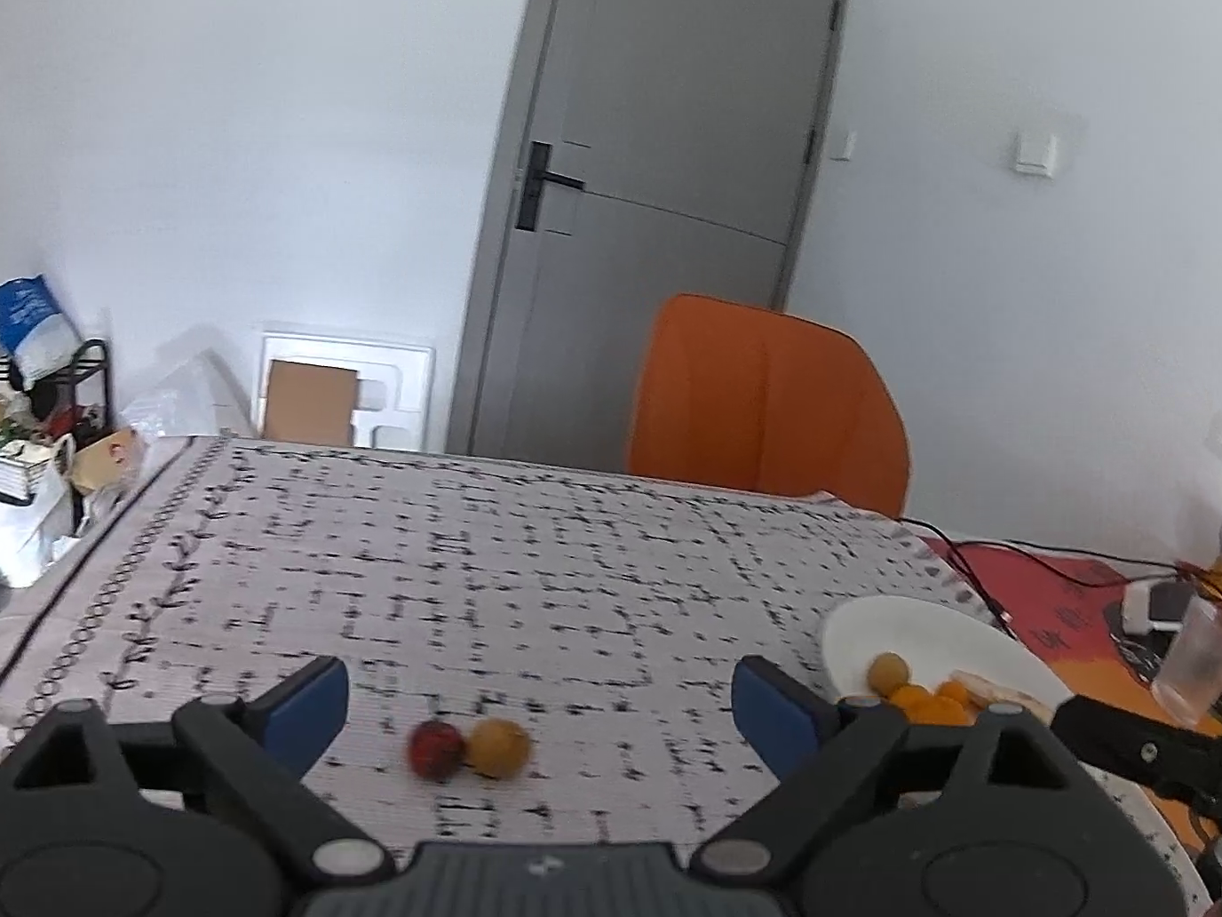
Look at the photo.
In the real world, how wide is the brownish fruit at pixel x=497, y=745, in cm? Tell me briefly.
Looks like 2.6 cm.
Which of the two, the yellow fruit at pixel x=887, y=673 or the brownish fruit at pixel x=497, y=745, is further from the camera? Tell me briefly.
It's the yellow fruit.
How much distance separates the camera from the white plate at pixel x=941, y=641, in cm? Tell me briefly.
It's about 38.2 cm away.
